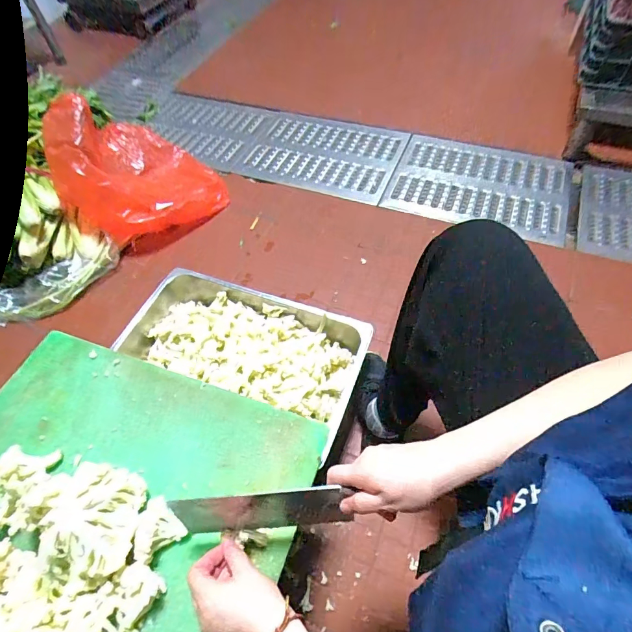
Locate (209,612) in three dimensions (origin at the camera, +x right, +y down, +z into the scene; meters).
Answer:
(-0.109, 0.303, 0.396)

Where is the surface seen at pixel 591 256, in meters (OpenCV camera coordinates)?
(0.825, -0.178, 1.161)

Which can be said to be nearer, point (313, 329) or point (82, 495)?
point (82, 495)

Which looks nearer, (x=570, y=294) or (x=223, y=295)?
(x=223, y=295)

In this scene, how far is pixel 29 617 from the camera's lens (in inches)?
17.40

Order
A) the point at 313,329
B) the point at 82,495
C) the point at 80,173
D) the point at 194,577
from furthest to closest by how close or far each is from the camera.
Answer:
the point at 80,173 → the point at 313,329 → the point at 82,495 → the point at 194,577

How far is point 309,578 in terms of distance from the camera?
725 mm

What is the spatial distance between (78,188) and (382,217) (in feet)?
2.987

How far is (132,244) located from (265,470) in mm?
951

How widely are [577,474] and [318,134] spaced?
1570mm

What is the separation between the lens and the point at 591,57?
1.293m

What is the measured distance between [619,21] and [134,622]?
1885mm

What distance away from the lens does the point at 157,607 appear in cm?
47.0

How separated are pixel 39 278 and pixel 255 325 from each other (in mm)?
685

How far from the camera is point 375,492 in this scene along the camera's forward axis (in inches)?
15.66

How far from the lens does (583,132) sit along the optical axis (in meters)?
1.386

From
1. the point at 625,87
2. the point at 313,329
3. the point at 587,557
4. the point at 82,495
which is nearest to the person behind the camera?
the point at 587,557

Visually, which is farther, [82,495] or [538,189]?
[538,189]

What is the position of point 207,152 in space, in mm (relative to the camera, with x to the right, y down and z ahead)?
(-428, -646, 1527)

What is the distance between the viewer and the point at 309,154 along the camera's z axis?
58.14 inches

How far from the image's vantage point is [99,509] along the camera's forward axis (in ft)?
1.589

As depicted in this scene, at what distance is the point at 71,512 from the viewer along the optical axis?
460 millimetres

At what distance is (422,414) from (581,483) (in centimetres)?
50.9
